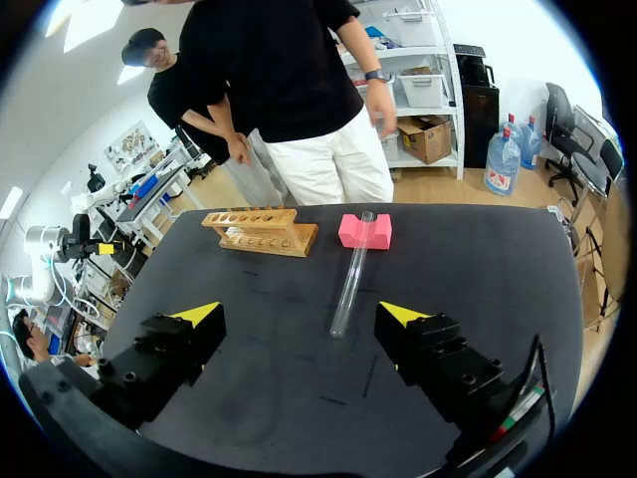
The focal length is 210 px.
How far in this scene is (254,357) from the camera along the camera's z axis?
27.2 centimetres

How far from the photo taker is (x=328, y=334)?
26.3 cm

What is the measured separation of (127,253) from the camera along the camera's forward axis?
1755 millimetres

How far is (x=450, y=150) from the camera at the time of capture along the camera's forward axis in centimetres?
122.3

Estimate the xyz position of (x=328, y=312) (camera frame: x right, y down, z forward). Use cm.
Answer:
(3.4, 11.6, 28.5)

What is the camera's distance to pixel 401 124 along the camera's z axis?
1.24 metres

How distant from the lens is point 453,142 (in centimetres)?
122.6

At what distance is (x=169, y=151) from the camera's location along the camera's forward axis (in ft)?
11.22

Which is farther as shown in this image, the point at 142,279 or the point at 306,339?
the point at 142,279

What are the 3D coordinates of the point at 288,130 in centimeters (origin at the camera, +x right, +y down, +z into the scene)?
(-4.9, -28.4, 54.4)

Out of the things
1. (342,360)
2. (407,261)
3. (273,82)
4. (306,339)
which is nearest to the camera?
(342,360)

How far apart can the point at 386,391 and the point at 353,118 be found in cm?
61.9

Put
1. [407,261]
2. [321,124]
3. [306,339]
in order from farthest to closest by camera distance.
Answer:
1. [321,124]
2. [407,261]
3. [306,339]

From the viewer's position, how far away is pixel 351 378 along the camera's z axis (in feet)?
0.68

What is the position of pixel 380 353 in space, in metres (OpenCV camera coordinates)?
(0.093, 0.151, 0.217)

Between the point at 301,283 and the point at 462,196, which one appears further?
the point at 462,196

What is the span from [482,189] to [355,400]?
1.63 m

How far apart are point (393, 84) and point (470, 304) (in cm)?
163.4

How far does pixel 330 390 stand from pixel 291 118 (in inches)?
23.28

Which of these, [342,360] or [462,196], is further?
[462,196]

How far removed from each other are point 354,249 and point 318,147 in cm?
39.1

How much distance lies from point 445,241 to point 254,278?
341mm

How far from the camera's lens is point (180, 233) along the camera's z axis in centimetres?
64.1
